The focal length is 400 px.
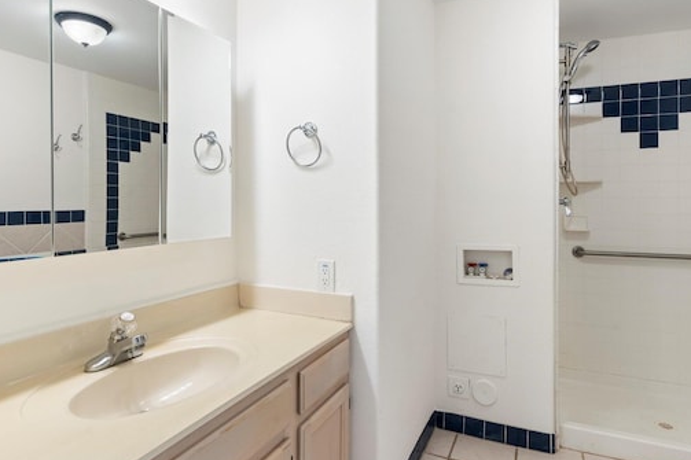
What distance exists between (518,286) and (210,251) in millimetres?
1493

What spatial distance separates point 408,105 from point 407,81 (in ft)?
0.33

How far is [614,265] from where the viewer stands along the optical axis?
251 cm

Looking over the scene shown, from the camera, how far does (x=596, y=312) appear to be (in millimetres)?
2561

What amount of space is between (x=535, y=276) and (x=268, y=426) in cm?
148

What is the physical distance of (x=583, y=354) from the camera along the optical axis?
103 inches

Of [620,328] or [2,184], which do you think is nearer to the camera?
[2,184]

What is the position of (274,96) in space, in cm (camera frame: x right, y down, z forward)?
(-28, -54, 165)

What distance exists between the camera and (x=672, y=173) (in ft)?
7.67

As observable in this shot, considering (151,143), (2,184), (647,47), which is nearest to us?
(2,184)

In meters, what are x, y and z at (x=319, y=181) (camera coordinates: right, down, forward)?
(-0.10, -0.19, 1.56)

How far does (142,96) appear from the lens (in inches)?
55.3

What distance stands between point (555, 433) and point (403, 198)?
146 cm

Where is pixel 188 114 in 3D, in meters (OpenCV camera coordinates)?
(-0.59, -0.44, 1.56)

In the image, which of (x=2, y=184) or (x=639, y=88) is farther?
(x=639, y=88)

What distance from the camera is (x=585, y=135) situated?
256cm

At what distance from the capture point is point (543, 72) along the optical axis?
1896mm

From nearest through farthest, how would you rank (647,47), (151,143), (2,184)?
(2,184), (151,143), (647,47)

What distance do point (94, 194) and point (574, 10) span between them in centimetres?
247

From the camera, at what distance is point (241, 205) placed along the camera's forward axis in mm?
1742

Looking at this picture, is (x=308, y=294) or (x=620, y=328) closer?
(x=308, y=294)

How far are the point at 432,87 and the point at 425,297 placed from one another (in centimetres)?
111

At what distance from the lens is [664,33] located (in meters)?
2.30
